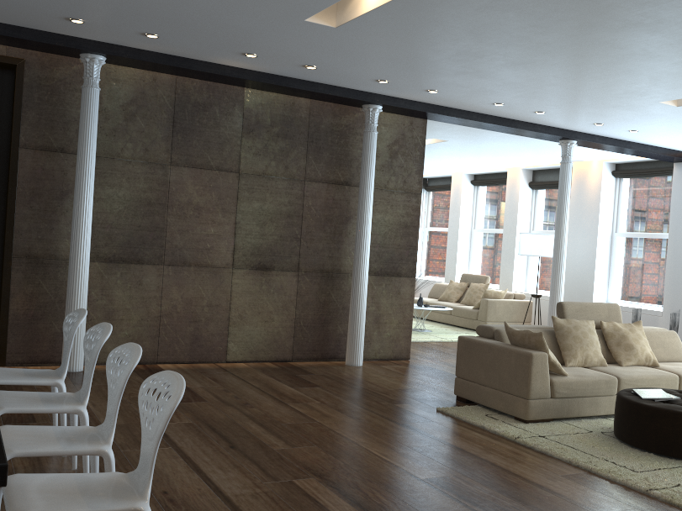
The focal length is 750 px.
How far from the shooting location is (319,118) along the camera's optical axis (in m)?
8.27

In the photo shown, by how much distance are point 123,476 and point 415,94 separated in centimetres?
601

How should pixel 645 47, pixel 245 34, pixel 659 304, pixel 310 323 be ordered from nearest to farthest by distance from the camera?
pixel 645 47 → pixel 245 34 → pixel 310 323 → pixel 659 304

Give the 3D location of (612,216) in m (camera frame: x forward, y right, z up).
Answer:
(12.27, 4.54, 0.65)

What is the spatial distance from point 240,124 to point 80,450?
526 centimetres

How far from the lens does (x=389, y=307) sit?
28.8 ft

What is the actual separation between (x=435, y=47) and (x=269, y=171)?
8.60 feet

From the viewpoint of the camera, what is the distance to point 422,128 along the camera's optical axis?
8.88m

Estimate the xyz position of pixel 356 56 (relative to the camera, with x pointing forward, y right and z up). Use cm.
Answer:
(657, 13, 175)

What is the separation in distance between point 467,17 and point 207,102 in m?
3.35

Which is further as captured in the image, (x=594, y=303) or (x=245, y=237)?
(x=245, y=237)

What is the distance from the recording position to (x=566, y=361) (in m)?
6.54

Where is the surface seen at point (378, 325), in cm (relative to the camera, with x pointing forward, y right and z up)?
(873, 45, -82)

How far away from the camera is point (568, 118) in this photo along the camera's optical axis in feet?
28.4

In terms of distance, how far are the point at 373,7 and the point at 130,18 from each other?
2026 millimetres

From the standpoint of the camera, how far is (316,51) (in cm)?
651

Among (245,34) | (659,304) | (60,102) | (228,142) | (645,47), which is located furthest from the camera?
(659,304)

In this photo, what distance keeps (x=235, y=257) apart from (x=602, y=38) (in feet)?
13.9

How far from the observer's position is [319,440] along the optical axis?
5.06 meters

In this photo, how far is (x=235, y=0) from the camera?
5.28 m

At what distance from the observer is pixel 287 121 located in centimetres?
809

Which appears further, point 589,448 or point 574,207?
point 574,207

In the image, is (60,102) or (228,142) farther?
(228,142)
